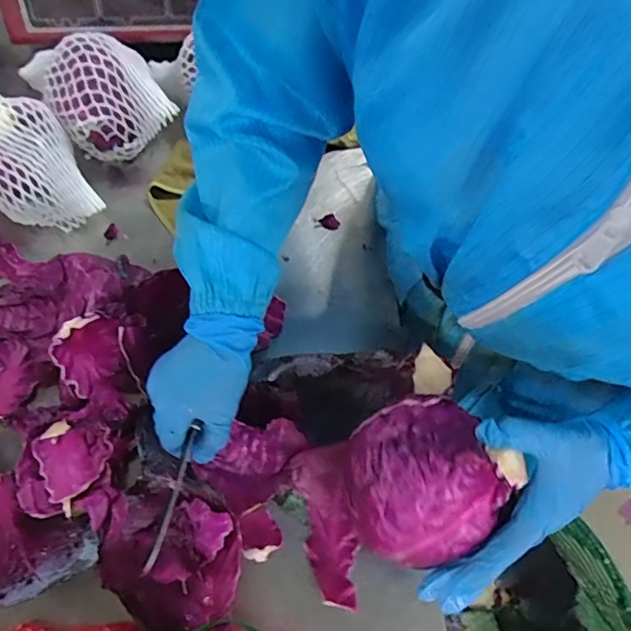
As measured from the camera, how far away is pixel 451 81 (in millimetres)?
241

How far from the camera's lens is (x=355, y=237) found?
55.9 centimetres

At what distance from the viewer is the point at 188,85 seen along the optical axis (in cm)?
55.0

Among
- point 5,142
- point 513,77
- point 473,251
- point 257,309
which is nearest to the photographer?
point 513,77

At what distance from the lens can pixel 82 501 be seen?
0.404m

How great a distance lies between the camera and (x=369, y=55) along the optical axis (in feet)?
0.881

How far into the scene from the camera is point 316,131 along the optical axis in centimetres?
39.4

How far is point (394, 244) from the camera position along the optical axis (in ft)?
1.679

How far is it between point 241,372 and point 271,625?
21.0 cm

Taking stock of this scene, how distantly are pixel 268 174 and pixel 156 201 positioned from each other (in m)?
0.204

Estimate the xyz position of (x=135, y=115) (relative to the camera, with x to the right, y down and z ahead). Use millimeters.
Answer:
(-178, -193, 527)

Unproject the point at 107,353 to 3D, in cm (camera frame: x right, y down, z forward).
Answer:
(-18.4, 3.4, 45.6)

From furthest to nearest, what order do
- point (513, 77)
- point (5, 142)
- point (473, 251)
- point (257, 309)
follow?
point (5, 142), point (257, 309), point (473, 251), point (513, 77)

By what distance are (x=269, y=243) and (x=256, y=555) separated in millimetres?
252

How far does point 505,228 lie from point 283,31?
0.185 m

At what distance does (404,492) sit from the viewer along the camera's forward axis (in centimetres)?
35.1

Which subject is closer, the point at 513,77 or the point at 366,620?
the point at 513,77

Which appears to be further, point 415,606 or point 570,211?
point 415,606

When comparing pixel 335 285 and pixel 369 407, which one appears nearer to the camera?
pixel 369 407

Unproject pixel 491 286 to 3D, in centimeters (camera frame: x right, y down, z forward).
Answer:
(9.0, -1.4, 28.4)

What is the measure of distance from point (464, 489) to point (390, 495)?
1.88 inches

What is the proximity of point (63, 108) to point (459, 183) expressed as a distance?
1.393 ft

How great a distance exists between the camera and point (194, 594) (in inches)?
16.07
